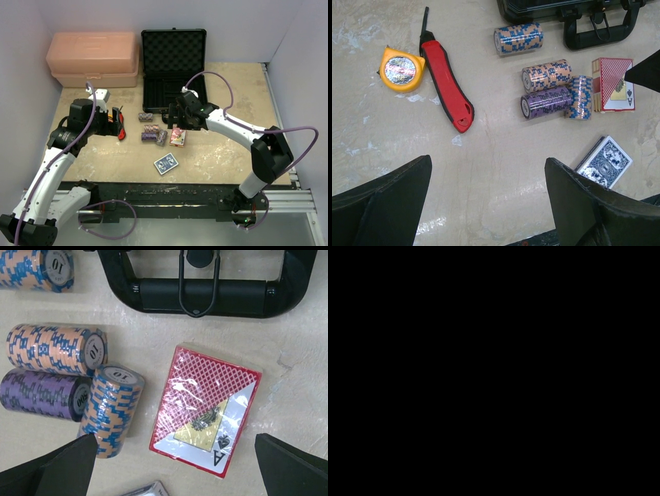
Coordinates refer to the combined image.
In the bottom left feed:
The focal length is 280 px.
[request] Quick one: lateral offset from the jaws to the red deck at x=204, y=408?
[1] 0.8 inches right [2] 0.8 inches left
[reply] [1] 0.8 inches right
[request] Would the gripper still be short of the red deck at x=204, y=408 after advancing 1 inch in the direction it points?
[1] Yes [2] No
[reply] [1] Yes
